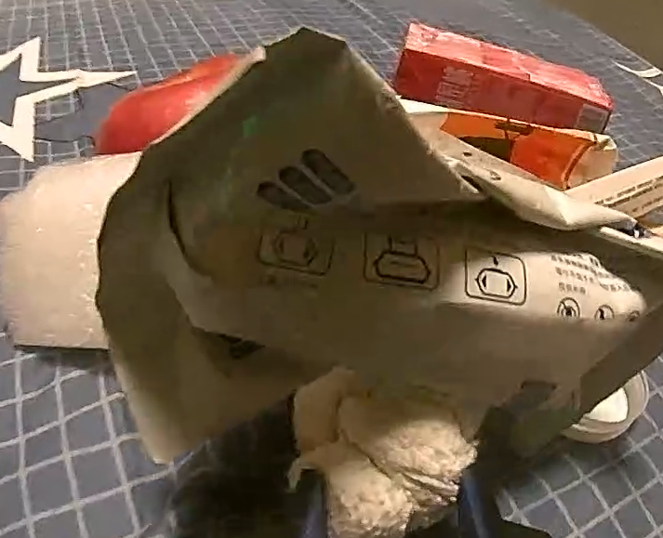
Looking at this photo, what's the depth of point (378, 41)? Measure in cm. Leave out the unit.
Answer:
37.2
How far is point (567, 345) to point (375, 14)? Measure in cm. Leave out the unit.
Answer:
38.5
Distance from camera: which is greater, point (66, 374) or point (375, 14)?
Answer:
point (375, 14)
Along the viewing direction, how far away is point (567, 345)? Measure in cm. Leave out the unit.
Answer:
10.1
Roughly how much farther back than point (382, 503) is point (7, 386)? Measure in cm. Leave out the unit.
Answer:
2.6
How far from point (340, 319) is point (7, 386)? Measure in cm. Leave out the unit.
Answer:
9.5
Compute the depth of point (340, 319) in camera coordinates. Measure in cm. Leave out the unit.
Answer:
9.4
